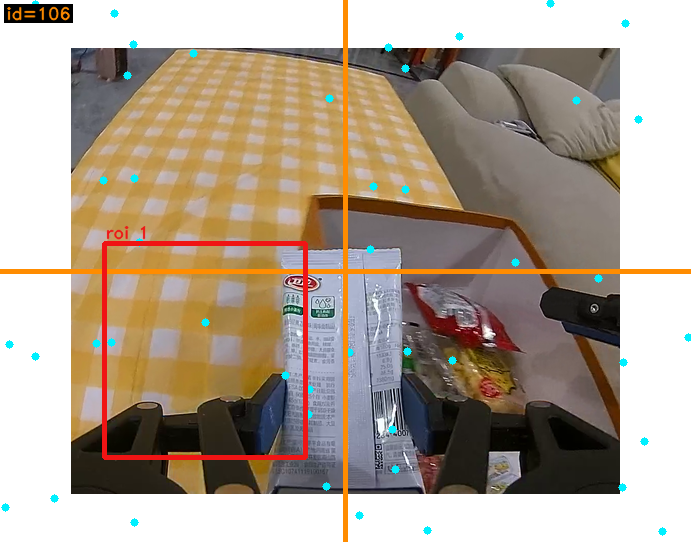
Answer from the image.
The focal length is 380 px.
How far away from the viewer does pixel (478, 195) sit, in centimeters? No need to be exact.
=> The depth is 80 centimeters.
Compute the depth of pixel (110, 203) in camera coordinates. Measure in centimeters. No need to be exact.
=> That's 39 centimeters.
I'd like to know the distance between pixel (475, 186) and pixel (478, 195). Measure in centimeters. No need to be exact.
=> roughly 3 centimeters
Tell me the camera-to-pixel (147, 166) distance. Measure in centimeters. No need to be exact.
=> Approximately 45 centimeters.
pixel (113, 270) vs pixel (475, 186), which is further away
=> pixel (475, 186)
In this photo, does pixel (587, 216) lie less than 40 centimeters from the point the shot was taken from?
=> no
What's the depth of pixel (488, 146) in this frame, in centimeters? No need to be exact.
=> The camera is 86 centimeters from pixel (488, 146).
